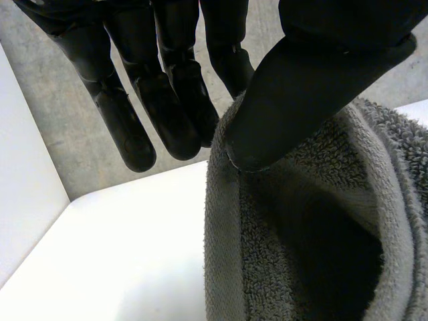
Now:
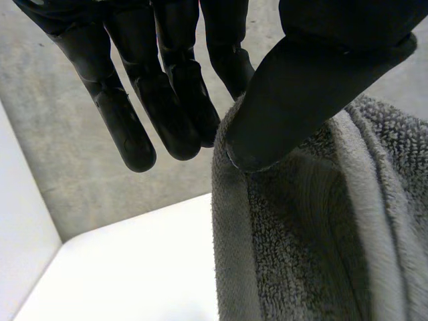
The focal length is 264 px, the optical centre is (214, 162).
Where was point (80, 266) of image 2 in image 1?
[88, 223]
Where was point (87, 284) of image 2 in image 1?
[94, 241]
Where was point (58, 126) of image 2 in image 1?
[64, 71]
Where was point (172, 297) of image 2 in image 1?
[191, 257]
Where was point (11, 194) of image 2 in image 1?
[11, 141]
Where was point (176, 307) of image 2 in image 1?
[196, 267]
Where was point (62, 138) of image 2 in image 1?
[68, 86]
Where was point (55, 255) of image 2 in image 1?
[62, 212]
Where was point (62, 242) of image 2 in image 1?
[70, 200]
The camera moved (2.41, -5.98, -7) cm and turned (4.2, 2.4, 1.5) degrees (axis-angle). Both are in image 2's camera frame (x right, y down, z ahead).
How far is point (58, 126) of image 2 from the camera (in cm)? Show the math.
Same point in image 1: (64, 71)
Lens distortion: small
Corrected for the turn = (64, 71) rotated by (-4.2, -2.4, -1.5) degrees = (50, 94)
Parallax in y = 94 - 126 = -32 px
Pixels from centre = 94 - 162 = -68 px
Depth = (focal length * move down - pixels from centre * move ahead) / parallax = (264 * (-5.98) - (-68) * (-7)) / (-32) = (-1578.72 - 476) / (-32) = -2054.72 / (-32) = 64.2 cm
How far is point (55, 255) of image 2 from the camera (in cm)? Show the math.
Same point in image 1: (62, 212)
Lens distortion: small
Corrected for the turn = (62, 212) rotated by (-4.2, -2.4, -1.5) degrees = (46, 238)
Parallax in y = 238 - 255 = -17 px
Pixels from centre = 238 - 162 = 76 px
Depth = (focal length * move down - pixels from centre * move ahead) / parallax = (264 * (-5.98) - 76 * (-7)) / (-17) = (-1578.72 - (-532)) / (-17) = -1046.72 / (-17) = 61.6 cm
